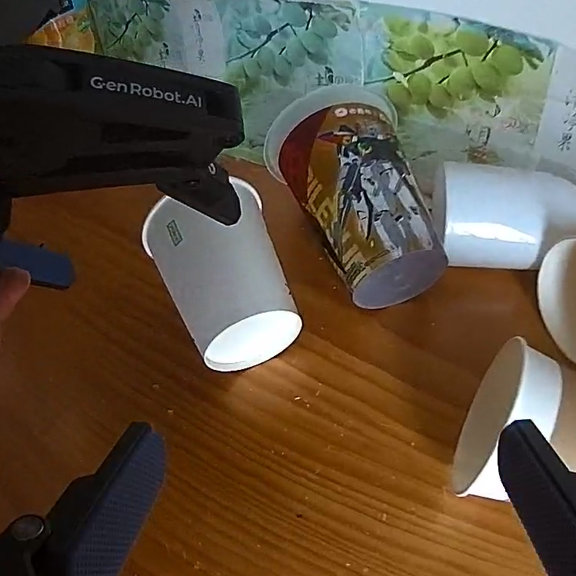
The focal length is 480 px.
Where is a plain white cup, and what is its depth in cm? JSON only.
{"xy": [225, 283], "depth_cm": 21.8}
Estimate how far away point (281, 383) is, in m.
0.246
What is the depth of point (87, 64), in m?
0.102
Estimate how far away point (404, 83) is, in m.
0.363
